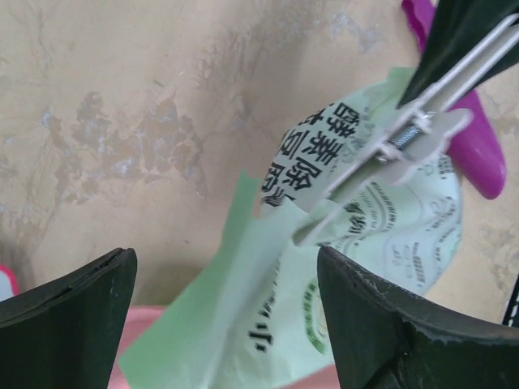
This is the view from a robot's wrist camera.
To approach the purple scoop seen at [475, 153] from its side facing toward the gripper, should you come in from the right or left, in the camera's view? Left.
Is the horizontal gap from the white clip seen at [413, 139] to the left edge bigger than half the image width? Yes.
